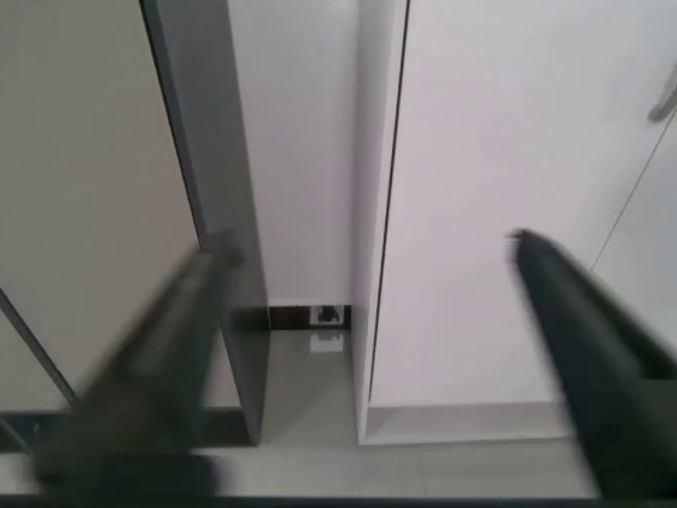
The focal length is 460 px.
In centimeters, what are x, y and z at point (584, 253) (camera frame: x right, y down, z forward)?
(27.3, -0.1, 51.0)

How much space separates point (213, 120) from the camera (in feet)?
1.66

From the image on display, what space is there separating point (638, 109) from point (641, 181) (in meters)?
0.08

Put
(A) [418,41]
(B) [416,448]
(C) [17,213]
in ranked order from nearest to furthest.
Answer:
(A) [418,41]
(C) [17,213]
(B) [416,448]

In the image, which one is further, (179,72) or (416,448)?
(416,448)

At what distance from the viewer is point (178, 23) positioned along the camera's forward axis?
0.39m

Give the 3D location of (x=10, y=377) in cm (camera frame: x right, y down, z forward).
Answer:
(-44.8, 16.9, 62.7)

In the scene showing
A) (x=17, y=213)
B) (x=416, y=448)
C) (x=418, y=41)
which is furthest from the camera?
(x=416, y=448)

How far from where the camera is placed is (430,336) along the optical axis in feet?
1.96

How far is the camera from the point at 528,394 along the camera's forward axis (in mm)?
700

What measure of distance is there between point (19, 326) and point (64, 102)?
32.3cm

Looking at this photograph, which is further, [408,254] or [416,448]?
[416,448]

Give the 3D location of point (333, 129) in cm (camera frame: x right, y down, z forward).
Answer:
(-0.7, -18.5, 68.8)

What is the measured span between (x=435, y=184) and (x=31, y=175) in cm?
37.8

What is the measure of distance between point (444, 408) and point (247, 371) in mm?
347

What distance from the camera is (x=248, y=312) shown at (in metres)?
0.71

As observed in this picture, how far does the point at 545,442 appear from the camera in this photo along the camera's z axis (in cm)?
80.1

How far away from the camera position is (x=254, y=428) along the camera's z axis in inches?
29.69

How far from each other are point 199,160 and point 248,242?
0.28 m

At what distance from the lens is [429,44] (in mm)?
360

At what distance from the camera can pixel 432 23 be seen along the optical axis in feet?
1.15

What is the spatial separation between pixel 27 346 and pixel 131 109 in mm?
382

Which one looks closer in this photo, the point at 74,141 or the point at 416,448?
the point at 74,141
